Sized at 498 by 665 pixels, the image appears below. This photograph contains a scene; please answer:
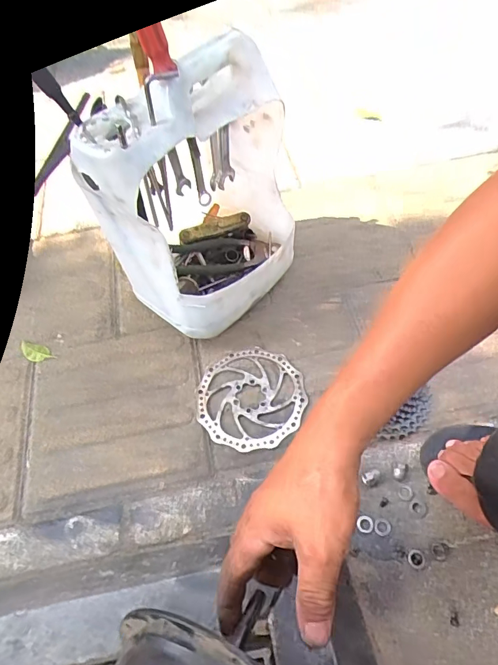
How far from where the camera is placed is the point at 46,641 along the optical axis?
1.458 ft

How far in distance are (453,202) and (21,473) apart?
0.809 m

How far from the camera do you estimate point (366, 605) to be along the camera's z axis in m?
0.490

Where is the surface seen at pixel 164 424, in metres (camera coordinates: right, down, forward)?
(-0.114, 0.124, 0.604)

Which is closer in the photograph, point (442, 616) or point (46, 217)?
point (442, 616)

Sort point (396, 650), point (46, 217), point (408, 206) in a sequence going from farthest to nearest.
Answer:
point (46, 217), point (408, 206), point (396, 650)

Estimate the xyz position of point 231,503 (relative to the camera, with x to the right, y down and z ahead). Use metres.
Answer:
(-0.022, 0.210, 0.548)

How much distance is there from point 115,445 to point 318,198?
20.90 inches

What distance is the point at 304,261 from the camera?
0.731 m

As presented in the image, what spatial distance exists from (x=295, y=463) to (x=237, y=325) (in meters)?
0.376

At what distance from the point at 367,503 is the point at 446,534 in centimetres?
9.3

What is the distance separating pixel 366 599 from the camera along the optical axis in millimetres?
493

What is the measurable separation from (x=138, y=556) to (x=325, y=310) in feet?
1.377

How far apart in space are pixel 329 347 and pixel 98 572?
410 millimetres

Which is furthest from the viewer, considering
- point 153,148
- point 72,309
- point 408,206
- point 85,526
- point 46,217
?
point 46,217

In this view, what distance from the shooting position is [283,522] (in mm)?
312

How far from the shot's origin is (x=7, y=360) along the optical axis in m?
0.664

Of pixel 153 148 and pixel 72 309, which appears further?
pixel 72 309

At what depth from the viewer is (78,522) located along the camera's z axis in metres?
0.546

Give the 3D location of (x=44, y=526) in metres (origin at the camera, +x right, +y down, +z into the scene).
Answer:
(-0.251, 0.237, 0.546)

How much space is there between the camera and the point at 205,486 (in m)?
0.559

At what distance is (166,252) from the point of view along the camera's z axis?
0.520 m

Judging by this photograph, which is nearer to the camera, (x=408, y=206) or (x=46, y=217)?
(x=408, y=206)
